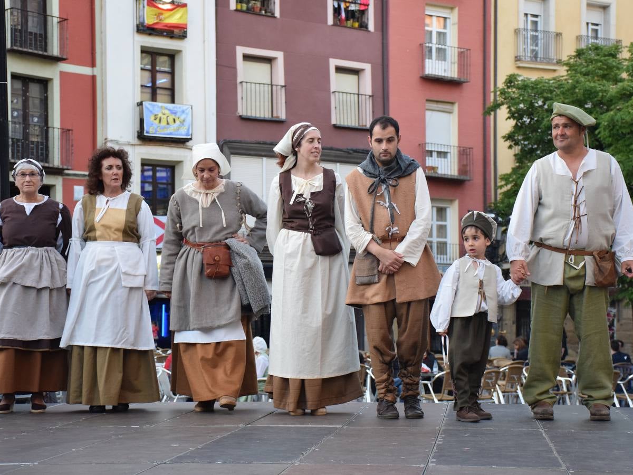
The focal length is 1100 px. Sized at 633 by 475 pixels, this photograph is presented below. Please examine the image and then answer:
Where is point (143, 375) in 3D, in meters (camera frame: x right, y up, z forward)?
(-1.37, -1.09, 8.68)

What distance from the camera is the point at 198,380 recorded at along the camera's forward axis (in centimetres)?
837

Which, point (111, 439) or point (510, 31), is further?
point (510, 31)

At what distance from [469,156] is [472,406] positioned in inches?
1090

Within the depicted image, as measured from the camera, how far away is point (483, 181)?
35.1 metres

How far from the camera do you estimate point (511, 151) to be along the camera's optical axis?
117 feet

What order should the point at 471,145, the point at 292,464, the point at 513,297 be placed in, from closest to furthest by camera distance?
the point at 292,464 → the point at 513,297 → the point at 471,145

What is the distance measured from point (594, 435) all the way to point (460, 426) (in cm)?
91

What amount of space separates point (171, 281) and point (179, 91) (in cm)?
2206

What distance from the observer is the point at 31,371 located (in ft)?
28.6

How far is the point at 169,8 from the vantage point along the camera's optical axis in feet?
97.0

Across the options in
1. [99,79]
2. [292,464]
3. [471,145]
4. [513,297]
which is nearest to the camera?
[292,464]

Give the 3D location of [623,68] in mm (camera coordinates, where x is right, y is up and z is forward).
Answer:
(8023, 4414, 28645)

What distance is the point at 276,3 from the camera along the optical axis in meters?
31.7

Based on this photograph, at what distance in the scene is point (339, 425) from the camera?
283 inches

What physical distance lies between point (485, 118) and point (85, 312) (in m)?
27.9

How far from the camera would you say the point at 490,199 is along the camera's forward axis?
35055 mm

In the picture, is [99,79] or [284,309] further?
[99,79]

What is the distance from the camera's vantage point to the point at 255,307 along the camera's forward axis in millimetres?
8352

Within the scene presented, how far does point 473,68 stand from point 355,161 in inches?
217

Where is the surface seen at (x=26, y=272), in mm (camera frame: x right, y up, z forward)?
(-2299, -278, 8691)

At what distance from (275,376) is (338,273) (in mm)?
888

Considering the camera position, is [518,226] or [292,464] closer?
[292,464]
